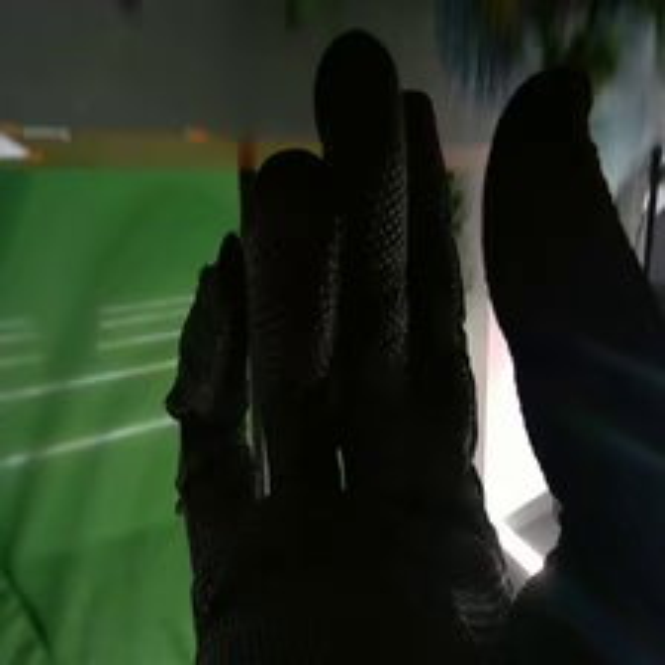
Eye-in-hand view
In this image, the depth of the spot at pixel 34,283 is roughly 1.000 metres.
Looking through the camera, the spot at pixel 102,200 is about 1.061 metres away.
The distance separating the spot at pixel 111,301 and the spot at pixel 158,405 is roughly 0.247 metres.
From the spot at pixel 34,283 to the spot at pixel 102,200 it is 0.232 metres.
From the lens, the spot at pixel 158,405 is about 1.178 metres away.
The distance of the spot at pixel 123,506 from the spot at pixel 72,616 is about 0.245 metres.
By my estimate, the spot at pixel 72,616 is 1.112 metres from the camera.
